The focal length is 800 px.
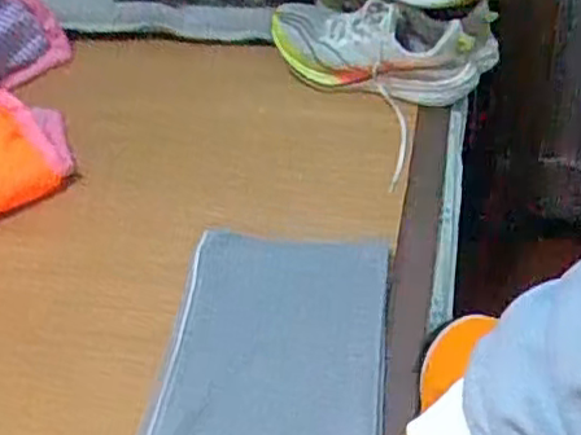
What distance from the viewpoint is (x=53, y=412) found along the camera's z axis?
0.770 meters

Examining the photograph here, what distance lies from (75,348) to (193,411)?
0.181m

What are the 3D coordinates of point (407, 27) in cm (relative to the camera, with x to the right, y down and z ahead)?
(14.9, -24.0, 100.9)

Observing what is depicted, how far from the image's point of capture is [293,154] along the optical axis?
3.393 ft

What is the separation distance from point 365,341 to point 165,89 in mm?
428

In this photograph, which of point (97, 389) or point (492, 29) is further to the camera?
point (492, 29)

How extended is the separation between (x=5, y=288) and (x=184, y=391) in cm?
27.3

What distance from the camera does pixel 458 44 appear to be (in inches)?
37.86

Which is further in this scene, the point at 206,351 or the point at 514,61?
the point at 514,61

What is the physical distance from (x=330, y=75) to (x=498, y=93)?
0.735ft

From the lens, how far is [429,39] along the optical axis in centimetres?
102.1

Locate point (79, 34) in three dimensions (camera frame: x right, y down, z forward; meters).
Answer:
(-0.286, -0.251, 1.140)

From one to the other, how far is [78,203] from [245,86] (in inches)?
9.47

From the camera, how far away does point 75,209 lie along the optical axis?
3.069 ft

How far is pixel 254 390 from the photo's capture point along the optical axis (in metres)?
0.732

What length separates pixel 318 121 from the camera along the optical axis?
99.2cm

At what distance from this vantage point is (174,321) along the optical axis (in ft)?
2.606

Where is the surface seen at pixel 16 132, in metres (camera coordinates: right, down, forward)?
(-0.321, -0.100, 0.987)

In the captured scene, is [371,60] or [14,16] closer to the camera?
[371,60]

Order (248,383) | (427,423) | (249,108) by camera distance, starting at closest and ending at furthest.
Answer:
(427,423) → (248,383) → (249,108)

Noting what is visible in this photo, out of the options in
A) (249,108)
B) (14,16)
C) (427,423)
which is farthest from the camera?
(14,16)

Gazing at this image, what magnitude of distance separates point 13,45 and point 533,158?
2.452ft

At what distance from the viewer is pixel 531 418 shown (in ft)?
0.938
